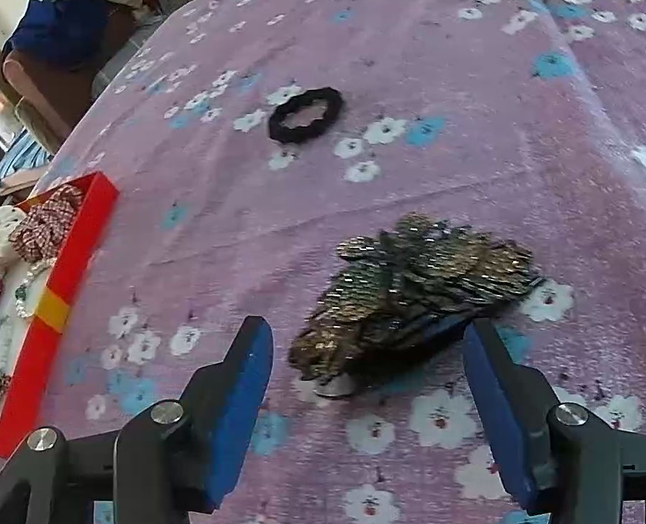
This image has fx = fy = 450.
Pixel (255, 274) appears at a camera distance of 24 centimeters.
The picture puts pixel (161, 189) at a depth of 34 centimeters.
The depth at pixel (508, 361) is 9 centimeters.
